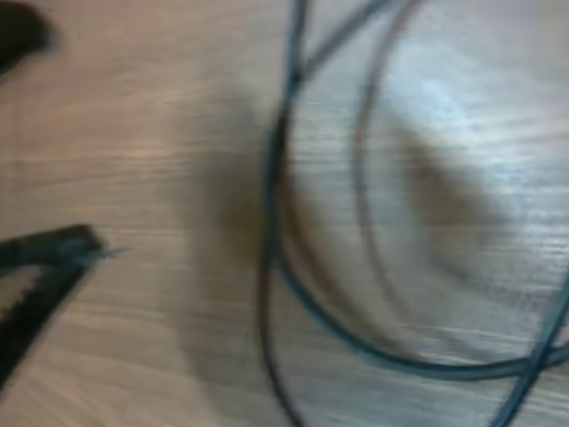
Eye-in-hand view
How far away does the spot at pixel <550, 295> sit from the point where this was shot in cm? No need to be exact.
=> ~15 centimeters
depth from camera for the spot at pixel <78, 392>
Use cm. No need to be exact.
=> ~34 centimeters
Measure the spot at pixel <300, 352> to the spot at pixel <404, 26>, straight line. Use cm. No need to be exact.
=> ~12 centimeters
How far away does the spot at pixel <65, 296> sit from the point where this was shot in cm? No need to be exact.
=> ~23 centimeters
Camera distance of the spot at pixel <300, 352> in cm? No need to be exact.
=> ~21 centimeters
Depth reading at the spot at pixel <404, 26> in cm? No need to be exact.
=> ~19 centimeters
